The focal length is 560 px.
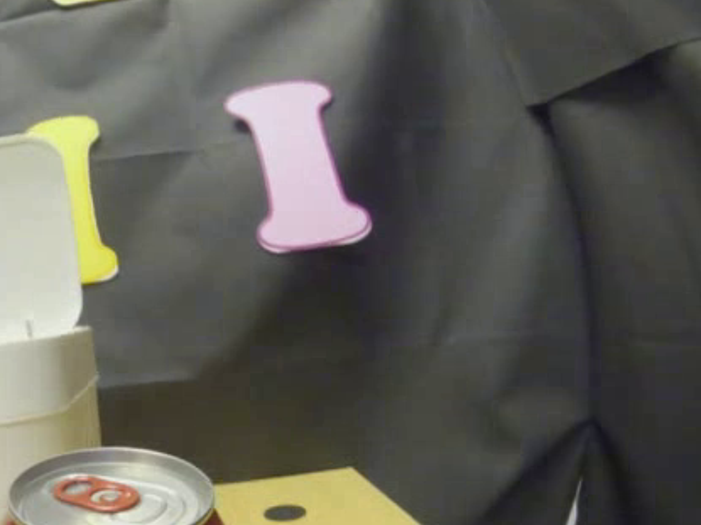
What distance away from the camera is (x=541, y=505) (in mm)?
831

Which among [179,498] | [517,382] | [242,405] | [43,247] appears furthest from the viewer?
[517,382]

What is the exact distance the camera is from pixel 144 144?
2.568 ft

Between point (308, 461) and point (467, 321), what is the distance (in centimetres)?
34.9

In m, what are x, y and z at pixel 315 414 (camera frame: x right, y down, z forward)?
(-0.047, 0.255, 0.781)

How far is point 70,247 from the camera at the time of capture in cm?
40.3

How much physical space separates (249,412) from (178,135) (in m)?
0.493

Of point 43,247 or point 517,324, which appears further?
point 517,324

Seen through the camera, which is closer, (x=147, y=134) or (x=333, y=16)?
(x=147, y=134)

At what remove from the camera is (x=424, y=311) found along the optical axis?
82.1 centimetres

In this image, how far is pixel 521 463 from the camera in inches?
32.19

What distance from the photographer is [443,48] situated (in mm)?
898

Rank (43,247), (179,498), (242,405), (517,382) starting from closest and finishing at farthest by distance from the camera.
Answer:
1. (179,498)
2. (43,247)
3. (242,405)
4. (517,382)

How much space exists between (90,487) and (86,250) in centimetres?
70.7

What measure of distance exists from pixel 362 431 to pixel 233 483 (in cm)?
21.9

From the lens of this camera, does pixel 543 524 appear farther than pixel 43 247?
Yes

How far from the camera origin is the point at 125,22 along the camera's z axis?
840 millimetres

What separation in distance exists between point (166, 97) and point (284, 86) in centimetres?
19.0

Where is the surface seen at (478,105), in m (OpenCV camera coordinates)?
(0.247, -0.309, 0.884)

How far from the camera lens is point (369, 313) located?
802 mm

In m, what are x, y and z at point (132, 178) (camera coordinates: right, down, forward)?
(-0.317, -0.155, 0.766)

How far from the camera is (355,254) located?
802 mm

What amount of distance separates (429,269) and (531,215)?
21.8 cm
